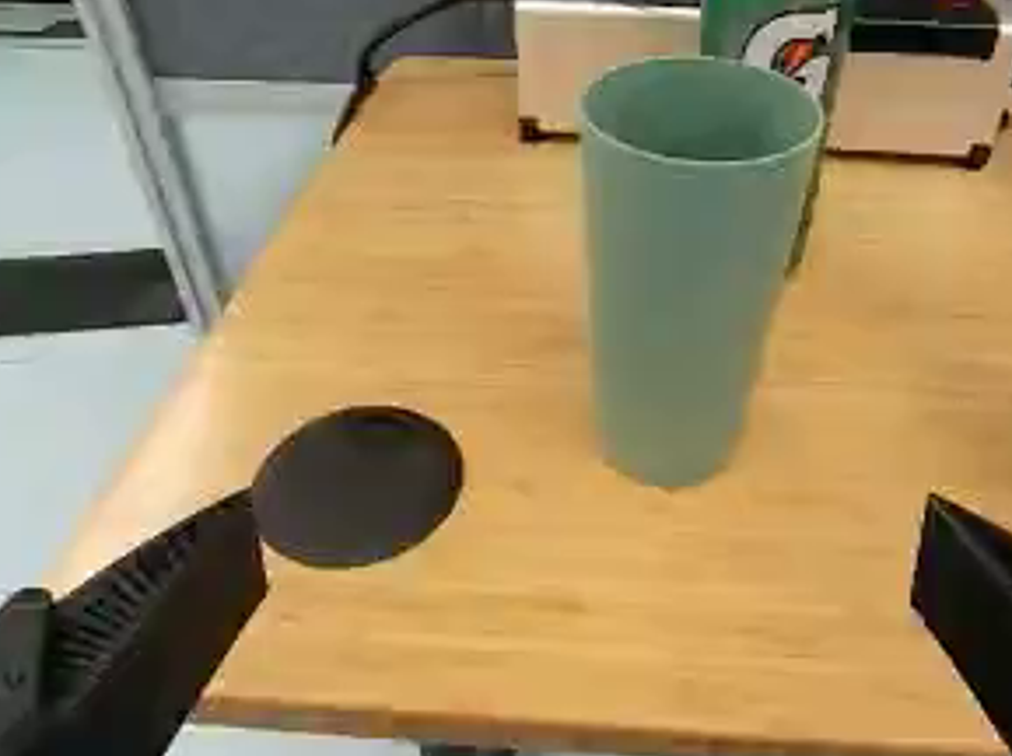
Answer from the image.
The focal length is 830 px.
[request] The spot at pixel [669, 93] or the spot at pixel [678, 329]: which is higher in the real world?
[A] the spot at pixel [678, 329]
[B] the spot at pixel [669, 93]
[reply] [B]
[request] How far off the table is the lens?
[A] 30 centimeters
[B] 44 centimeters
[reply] [A]
